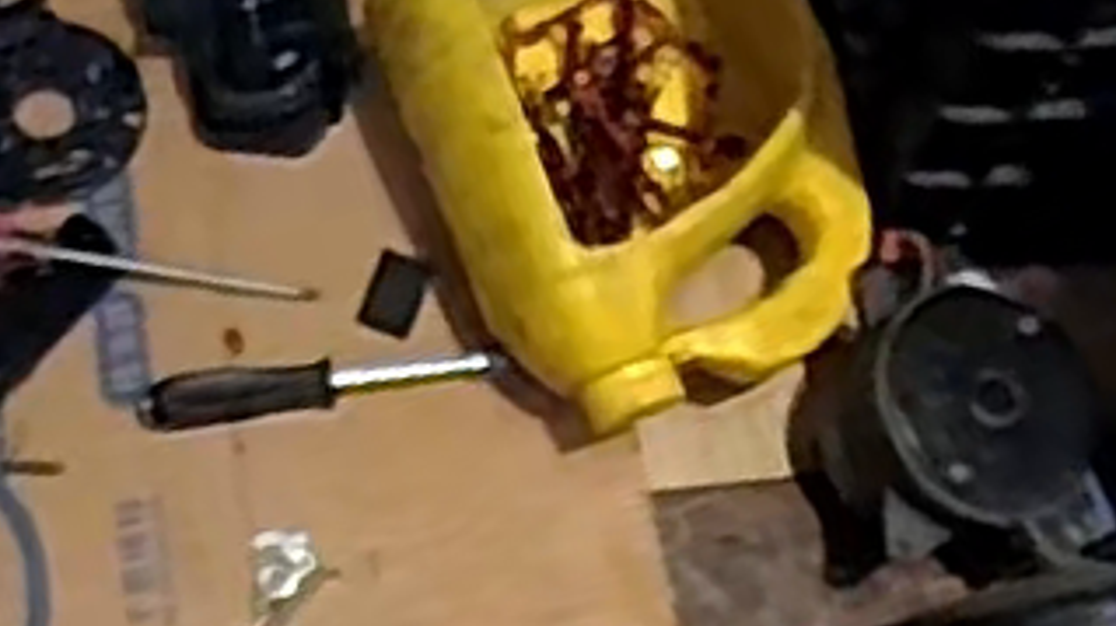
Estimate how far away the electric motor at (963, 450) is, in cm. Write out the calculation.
Edge pixels: (787, 432), (1099, 432)
Physical size ≈ 12.9 cm
Size in the image = 1099 − 787 = 312 px
Focal length ≈ 1960 px
Distance = focal length × physical size / size in the image = 1960 × 12.9 / 312 = 81.0 cm
